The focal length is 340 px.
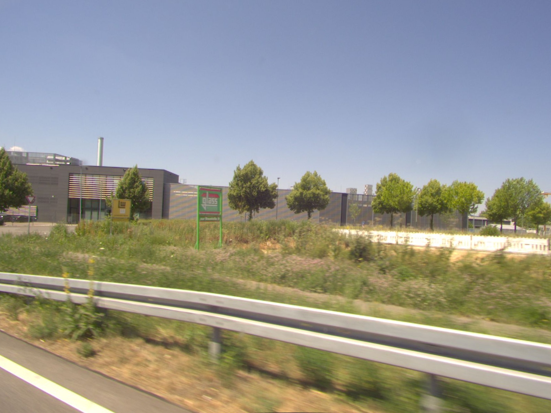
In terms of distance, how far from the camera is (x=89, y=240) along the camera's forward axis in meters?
20.7

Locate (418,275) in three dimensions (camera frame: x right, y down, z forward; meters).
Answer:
(4.74, 2.21, 10.92)

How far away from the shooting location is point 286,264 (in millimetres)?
12787

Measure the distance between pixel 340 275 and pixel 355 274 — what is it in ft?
1.67

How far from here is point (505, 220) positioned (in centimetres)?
7086

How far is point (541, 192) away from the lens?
60111 mm

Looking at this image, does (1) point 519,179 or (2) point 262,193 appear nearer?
(2) point 262,193

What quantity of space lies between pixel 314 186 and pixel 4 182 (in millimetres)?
42676

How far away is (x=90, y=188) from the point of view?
71.2 meters

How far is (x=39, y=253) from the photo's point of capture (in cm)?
1120

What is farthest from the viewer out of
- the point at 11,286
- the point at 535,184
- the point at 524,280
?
the point at 535,184

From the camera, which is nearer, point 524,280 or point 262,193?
point 524,280

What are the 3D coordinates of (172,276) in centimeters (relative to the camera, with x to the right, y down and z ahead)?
(-220, 144, 733)

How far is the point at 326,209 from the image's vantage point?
2821 inches

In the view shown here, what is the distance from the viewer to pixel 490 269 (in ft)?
32.8

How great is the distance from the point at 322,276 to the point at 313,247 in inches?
94.6

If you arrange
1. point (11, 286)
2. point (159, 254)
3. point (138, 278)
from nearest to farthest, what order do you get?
point (11, 286) < point (138, 278) < point (159, 254)

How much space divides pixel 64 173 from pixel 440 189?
245 feet

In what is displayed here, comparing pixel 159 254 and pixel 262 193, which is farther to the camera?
pixel 262 193

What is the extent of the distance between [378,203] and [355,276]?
171 ft

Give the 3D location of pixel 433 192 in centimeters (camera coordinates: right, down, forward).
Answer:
(2991, -249, 6254)

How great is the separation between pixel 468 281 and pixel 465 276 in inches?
13.7

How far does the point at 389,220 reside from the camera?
62695 millimetres
